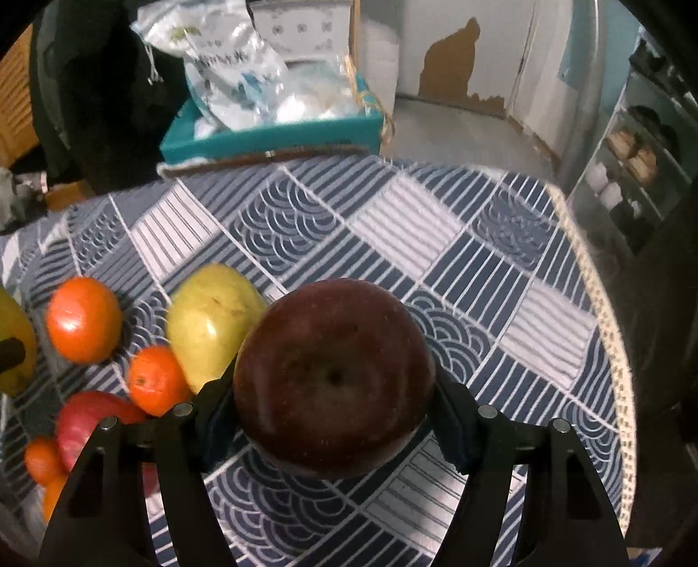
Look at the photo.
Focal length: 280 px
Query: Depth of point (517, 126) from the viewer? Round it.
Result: about 121 centimeters
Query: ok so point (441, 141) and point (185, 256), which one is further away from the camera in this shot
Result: point (441, 141)
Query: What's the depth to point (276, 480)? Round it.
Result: about 13 centimeters
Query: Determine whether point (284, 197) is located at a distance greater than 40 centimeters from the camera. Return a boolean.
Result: false
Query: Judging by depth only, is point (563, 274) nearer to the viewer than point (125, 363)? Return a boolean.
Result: false
